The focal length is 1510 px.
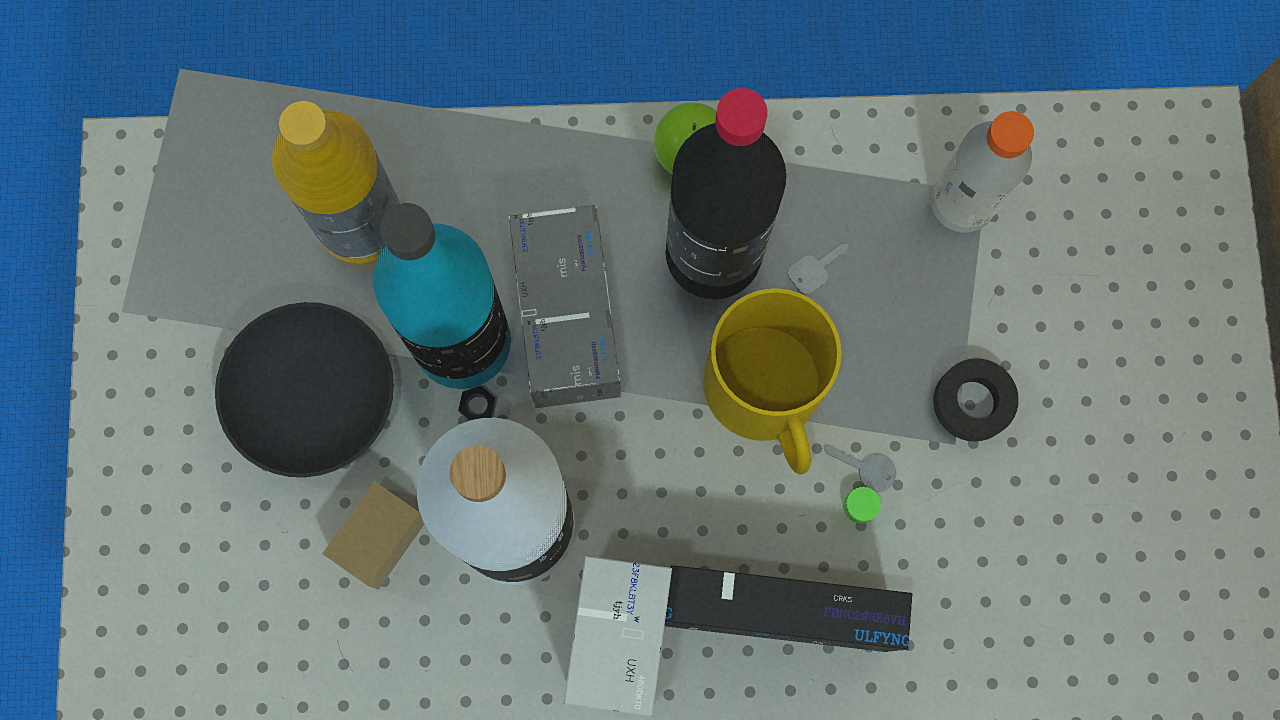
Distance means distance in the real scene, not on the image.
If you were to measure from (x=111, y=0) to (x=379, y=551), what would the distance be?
1295mm

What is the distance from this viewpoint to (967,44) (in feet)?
6.815

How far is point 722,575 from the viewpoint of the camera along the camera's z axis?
3.409ft

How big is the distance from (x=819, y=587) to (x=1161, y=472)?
30.6cm

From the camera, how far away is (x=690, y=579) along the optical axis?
3.407ft

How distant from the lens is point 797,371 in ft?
3.812

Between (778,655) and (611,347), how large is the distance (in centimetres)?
26.1

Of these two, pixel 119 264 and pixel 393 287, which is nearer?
pixel 393 287

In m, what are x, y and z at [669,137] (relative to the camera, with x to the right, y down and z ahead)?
(0.023, -0.170, 1.151)

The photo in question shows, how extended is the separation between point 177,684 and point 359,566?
0.169 m

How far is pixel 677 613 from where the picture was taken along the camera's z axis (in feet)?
3.391

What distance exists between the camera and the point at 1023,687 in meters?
1.119

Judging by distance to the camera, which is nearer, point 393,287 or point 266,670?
point 393,287

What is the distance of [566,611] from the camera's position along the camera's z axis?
1128mm

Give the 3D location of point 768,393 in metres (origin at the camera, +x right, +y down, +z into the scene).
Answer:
(0.099, 0.026, 1.158)

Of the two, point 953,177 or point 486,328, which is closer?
point 486,328

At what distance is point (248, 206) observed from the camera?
3.904 feet
